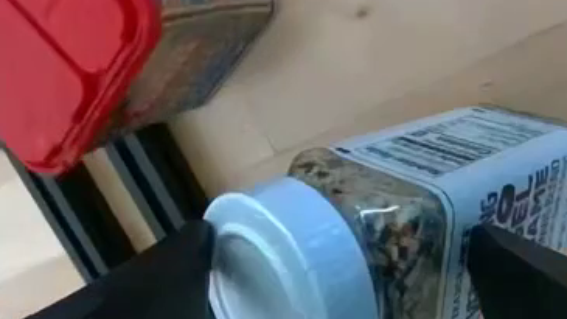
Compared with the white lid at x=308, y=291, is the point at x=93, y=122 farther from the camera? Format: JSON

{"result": true}

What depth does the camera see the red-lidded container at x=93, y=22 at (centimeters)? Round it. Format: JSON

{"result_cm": 12}

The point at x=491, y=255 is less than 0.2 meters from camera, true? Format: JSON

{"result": true}

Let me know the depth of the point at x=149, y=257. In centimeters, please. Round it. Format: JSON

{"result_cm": 9}

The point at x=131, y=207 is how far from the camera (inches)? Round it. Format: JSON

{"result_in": 9}

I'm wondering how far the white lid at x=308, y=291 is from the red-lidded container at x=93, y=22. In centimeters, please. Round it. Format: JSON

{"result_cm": 8}

